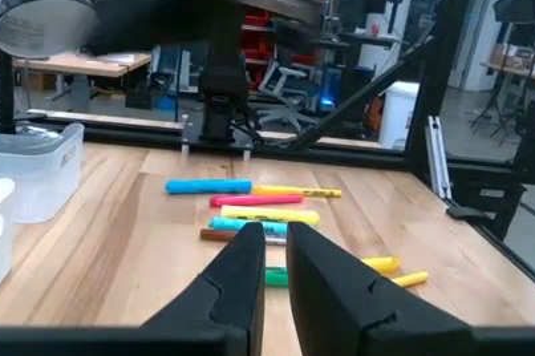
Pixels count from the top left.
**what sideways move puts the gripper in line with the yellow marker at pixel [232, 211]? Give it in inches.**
Left by 0.7 inches

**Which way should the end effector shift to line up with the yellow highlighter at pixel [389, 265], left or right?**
Right

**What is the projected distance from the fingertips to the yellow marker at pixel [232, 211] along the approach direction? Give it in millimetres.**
About 390 millimetres

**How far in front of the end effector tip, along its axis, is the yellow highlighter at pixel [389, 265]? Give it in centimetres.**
About 30.1 centimetres

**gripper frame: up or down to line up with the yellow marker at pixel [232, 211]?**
Down

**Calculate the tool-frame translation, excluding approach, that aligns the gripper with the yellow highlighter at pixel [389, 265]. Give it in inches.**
Right by 5.9 inches; down by 7.7 inches

